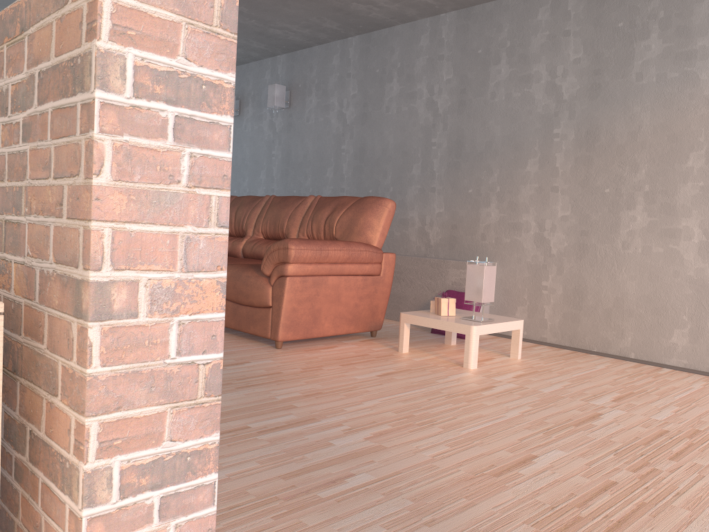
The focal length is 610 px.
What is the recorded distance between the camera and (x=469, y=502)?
1.69 metres

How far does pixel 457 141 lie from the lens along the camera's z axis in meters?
4.78

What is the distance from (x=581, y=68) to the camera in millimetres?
4080

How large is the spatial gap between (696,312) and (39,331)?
366cm

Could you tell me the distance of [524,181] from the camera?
4377mm

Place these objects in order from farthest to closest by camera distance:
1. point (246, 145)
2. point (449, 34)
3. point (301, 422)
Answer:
point (246, 145)
point (449, 34)
point (301, 422)

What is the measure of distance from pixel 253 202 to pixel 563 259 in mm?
2478

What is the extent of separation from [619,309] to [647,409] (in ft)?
4.19

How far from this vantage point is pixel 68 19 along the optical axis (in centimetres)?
80

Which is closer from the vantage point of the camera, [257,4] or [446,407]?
[446,407]

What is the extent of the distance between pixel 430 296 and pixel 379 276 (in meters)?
0.83

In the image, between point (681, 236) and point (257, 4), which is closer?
point (681, 236)

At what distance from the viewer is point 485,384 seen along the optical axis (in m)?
3.03

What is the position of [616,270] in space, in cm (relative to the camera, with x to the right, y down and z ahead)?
(167, 3, 392)

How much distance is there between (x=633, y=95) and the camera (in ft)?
12.6

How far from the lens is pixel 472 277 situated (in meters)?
3.56

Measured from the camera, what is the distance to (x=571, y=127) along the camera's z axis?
13.5 feet

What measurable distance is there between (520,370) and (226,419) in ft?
5.91

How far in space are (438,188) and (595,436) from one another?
2.89 meters

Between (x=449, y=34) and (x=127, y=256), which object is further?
(x=449, y=34)

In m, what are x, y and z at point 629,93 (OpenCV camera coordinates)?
(1.73, -1.08, 3.86)

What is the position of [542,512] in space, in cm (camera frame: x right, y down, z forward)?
(51, 66, 166)

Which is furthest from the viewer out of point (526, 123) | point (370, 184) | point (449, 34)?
point (370, 184)
